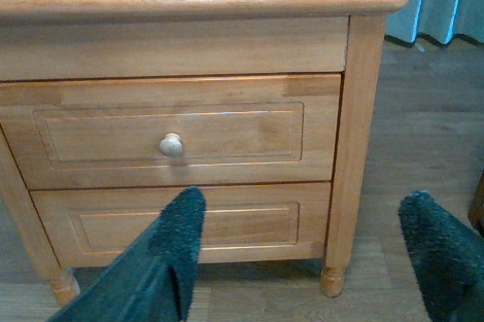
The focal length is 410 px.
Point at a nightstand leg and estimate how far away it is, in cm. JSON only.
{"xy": [65, 287], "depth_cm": 59.7}
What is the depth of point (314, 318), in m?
0.611
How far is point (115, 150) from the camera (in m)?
0.463
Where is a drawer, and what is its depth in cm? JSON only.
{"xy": [78, 134], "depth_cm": 45.0}
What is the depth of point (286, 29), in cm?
39.8
